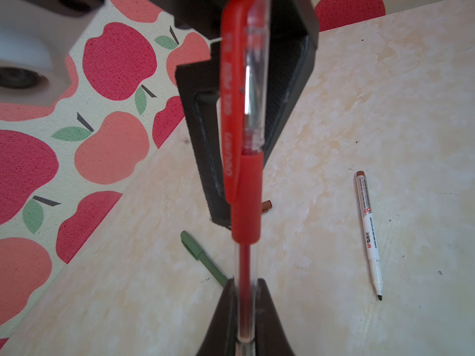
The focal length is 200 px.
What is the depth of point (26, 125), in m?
0.400
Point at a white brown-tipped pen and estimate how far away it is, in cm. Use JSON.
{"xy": [368, 230], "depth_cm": 21.0}
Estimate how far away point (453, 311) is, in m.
0.160
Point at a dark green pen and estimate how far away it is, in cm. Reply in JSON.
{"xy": [202, 257], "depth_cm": 28.2}
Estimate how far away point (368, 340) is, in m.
0.172
